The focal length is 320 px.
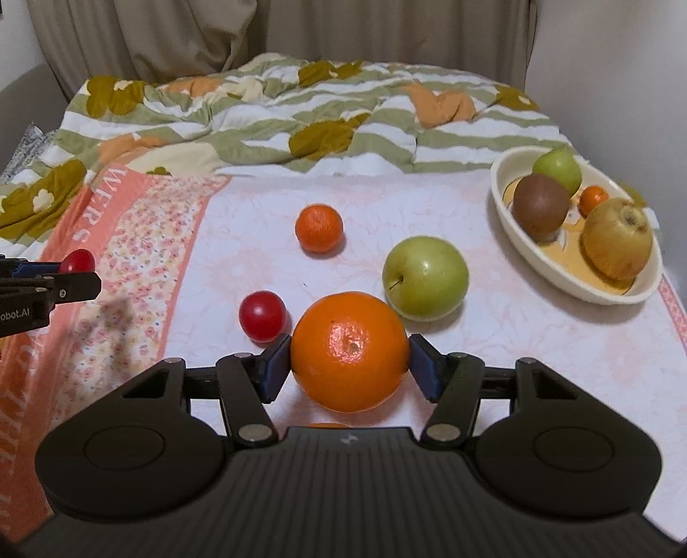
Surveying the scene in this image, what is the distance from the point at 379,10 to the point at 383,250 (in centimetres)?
123.7

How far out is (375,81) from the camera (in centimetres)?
89.2

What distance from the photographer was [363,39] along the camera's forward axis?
3.584 ft

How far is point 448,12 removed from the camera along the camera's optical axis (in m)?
0.97

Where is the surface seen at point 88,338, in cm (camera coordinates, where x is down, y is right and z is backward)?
(6.1, -21.5, -19.6)

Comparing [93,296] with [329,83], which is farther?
[329,83]

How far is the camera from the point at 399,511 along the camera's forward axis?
3.7cm

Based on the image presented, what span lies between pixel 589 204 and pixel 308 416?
31.7 cm

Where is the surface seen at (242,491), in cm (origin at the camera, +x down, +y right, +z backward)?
(3.7, -1.7, -4.0)

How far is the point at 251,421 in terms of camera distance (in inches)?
2.45

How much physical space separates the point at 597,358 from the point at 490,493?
0.729 ft

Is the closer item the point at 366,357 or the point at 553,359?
the point at 366,357

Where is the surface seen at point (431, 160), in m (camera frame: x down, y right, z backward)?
(-0.226, 0.183, -0.661)

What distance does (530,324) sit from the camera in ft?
0.67

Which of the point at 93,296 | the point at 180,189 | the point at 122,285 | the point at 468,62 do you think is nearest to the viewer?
the point at 93,296

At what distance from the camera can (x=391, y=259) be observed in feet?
0.65

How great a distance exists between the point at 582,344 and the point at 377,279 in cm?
17.0

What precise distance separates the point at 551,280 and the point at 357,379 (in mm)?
181

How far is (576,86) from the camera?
761 millimetres

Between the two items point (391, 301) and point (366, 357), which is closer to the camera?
point (366, 357)

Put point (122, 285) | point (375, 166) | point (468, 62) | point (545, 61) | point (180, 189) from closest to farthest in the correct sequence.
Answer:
point (122, 285) → point (180, 189) → point (375, 166) → point (545, 61) → point (468, 62)

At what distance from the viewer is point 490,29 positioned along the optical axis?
1.00 m

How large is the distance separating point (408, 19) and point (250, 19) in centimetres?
61.8
